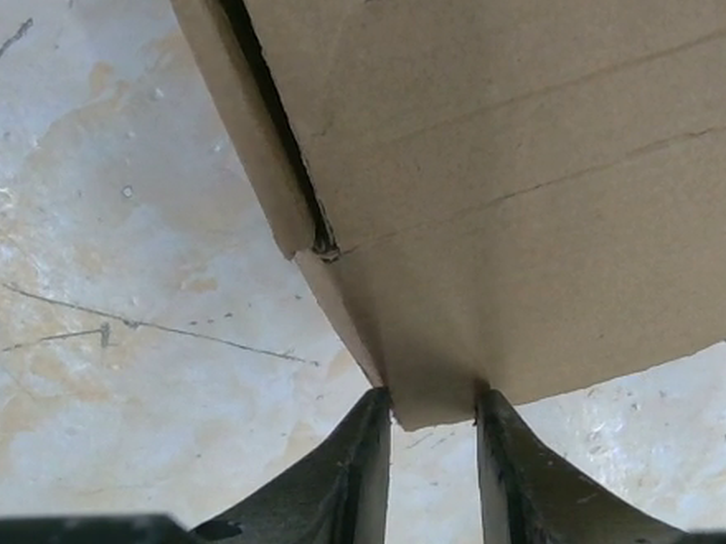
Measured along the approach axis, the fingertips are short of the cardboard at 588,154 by 16 millimetres.
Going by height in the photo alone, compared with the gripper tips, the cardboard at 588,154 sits higher.
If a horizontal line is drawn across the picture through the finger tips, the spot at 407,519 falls below it.
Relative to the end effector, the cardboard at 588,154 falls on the right.
